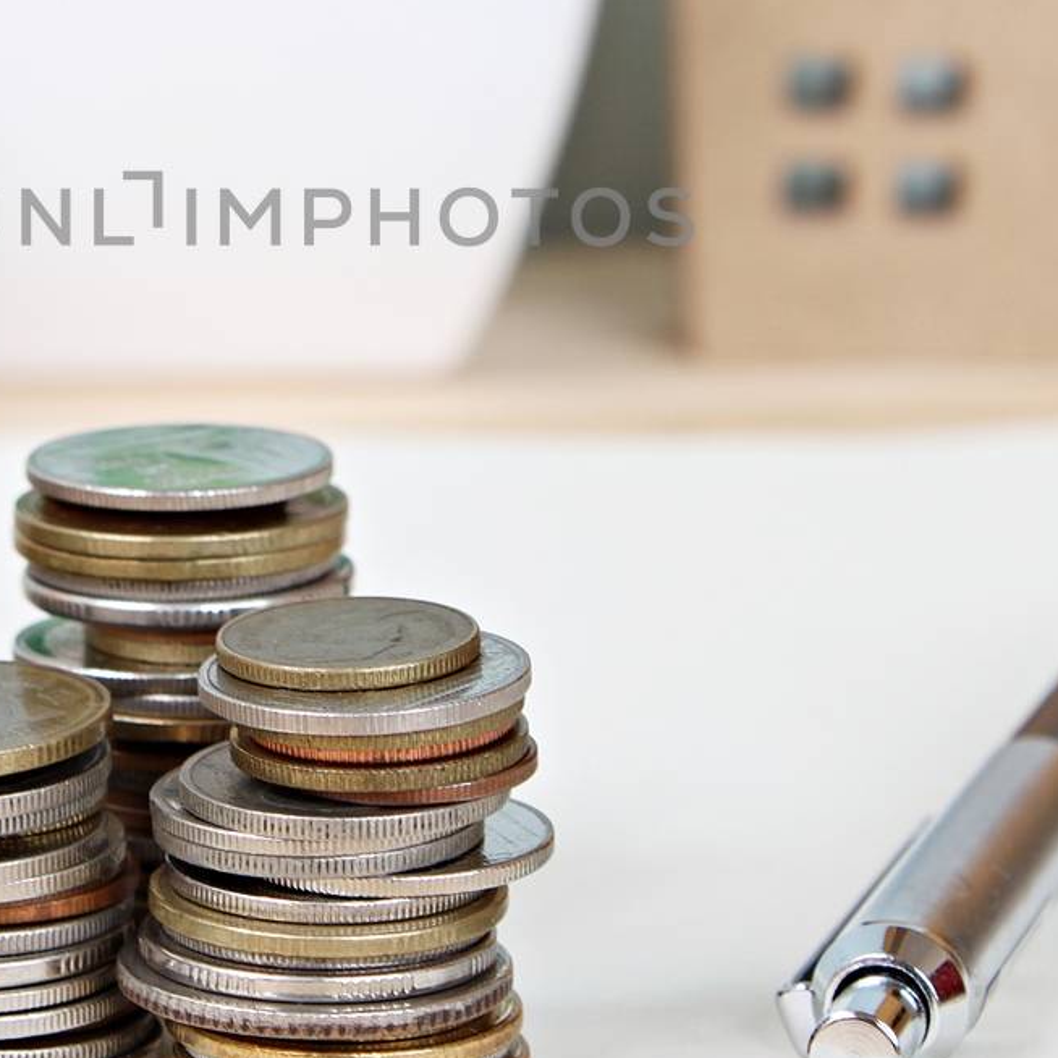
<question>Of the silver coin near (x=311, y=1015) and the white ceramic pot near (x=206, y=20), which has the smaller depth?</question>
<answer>That's the silver coin.</answer>
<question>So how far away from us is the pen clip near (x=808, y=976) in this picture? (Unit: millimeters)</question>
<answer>I'd estimate 316mm.</answer>
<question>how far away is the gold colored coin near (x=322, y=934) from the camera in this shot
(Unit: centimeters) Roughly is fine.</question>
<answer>Its depth is about 30cm.</answer>
